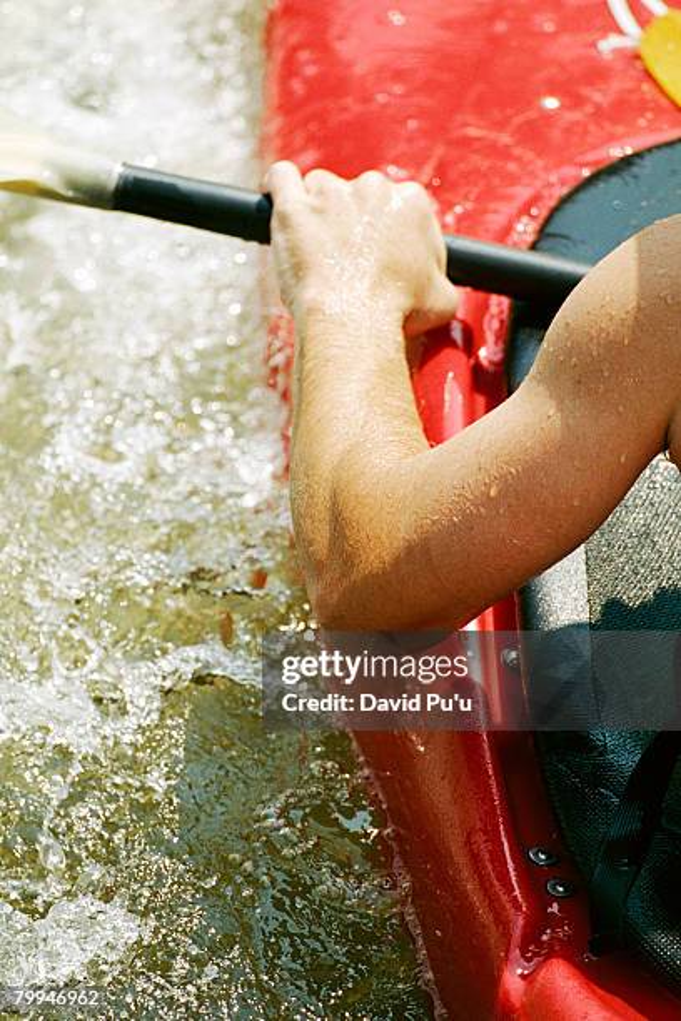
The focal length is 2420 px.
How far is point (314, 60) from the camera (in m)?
2.05
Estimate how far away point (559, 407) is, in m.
1.27
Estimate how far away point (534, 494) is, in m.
1.28
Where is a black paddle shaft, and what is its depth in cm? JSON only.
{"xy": [257, 227], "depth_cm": 177.1}
